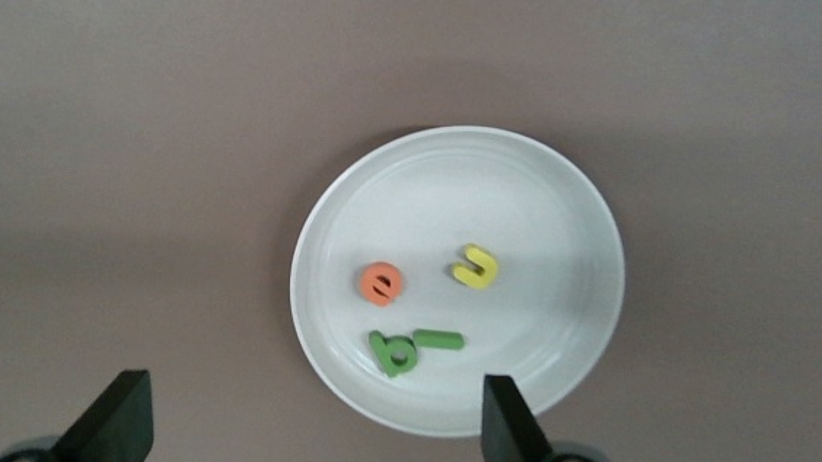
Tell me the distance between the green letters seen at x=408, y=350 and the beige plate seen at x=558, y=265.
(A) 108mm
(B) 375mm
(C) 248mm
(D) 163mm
(A) 108mm
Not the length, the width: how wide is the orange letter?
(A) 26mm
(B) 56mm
(A) 26mm
